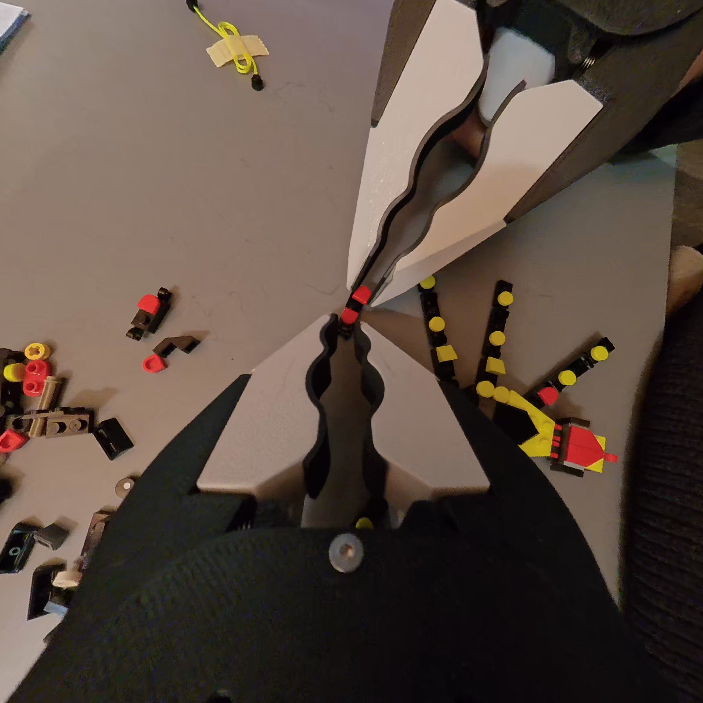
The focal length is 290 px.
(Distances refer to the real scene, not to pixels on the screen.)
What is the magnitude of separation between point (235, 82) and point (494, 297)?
0.663ft

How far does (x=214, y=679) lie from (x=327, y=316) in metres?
0.11

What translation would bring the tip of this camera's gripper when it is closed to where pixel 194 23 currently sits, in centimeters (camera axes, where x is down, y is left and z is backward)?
(-18.9, 9.8, -3.1)

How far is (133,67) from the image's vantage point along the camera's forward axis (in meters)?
0.17

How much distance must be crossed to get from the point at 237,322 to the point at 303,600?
12.7 centimetres

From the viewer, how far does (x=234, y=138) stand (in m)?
0.17

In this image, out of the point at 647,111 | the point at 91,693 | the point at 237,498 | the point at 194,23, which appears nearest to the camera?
the point at 91,693

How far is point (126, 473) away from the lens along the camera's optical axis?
0.420 feet

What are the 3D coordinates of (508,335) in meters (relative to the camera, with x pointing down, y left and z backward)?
(-0.009, -0.089, -0.168)

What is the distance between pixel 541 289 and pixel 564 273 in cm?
2.1

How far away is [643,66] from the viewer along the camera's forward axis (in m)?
0.09

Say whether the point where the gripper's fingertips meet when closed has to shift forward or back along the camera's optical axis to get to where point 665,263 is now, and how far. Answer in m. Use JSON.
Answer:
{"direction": "forward", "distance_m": 0.042}

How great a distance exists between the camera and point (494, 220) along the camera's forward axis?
0.365ft

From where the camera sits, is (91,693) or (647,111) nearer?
(91,693)

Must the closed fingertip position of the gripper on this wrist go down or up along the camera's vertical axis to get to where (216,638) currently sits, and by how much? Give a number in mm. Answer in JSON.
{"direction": "down", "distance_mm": 54}

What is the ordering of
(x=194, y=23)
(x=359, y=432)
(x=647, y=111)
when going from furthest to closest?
(x=194, y=23), (x=359, y=432), (x=647, y=111)

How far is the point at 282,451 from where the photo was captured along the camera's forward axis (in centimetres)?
7.2

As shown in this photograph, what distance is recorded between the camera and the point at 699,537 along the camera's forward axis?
0.409 feet

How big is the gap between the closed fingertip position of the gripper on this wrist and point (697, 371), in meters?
0.18

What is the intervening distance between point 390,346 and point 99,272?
0.15 m

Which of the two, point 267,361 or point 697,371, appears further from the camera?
point 697,371

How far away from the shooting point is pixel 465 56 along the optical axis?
0.323ft

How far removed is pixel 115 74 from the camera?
16.8cm

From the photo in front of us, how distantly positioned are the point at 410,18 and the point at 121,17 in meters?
0.20

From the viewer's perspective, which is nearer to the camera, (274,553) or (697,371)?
(274,553)

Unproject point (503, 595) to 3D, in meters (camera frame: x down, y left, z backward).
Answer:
(0.038, -0.023, -0.045)

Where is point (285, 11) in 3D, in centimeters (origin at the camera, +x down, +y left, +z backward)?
(-22.5, 4.4, -19.5)
